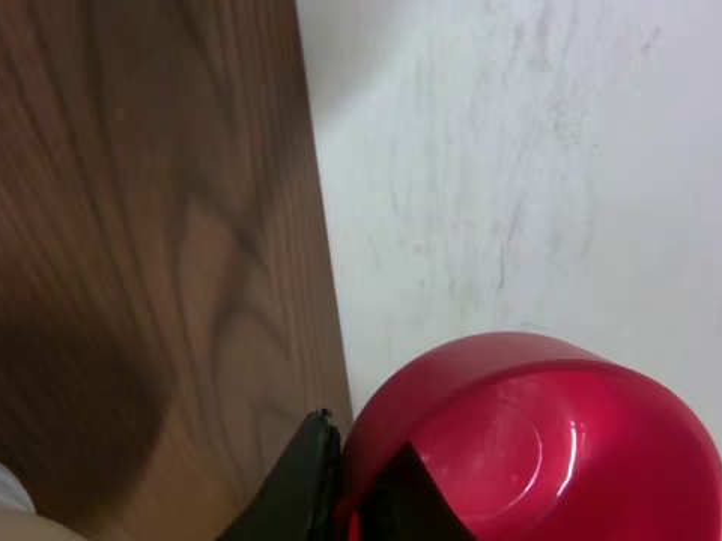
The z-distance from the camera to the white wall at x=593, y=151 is 23.4 centimetres.
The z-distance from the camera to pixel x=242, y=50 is 25.6 centimetres.
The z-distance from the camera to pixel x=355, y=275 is 39.1 centimetres.
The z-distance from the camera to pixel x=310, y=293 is 38.3 centimetres.
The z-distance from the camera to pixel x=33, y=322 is 21.1 centimetres.
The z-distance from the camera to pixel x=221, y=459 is 35.8 centimetres.
